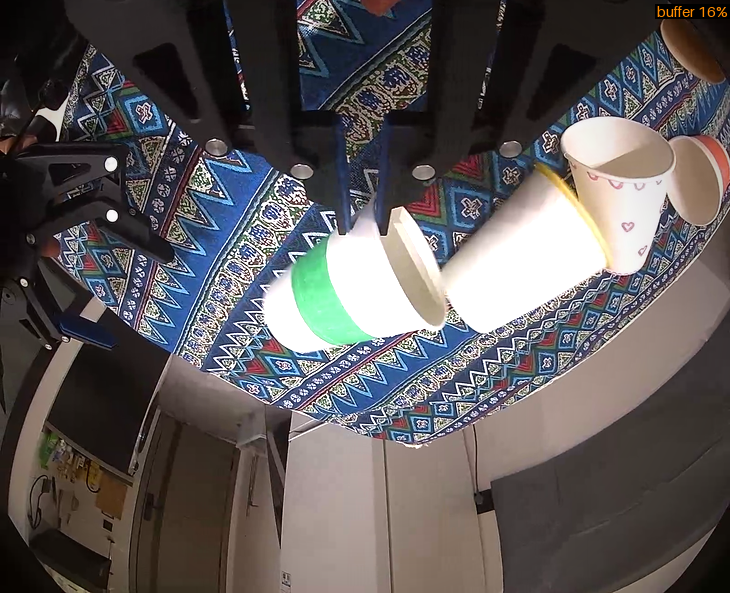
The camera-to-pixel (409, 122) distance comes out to 0.063 m.
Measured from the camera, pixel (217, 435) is 2.311 m away.
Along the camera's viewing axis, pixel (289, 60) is 0.040 m out.
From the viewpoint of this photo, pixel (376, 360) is 0.256 m away.
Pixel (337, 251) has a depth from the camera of 0.122 m.
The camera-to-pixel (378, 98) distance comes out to 0.119 m.
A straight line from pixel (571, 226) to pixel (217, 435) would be 3.091 m long.
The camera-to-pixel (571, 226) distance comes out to 0.098 m.
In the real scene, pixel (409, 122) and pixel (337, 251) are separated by 0.068 m, point to point.
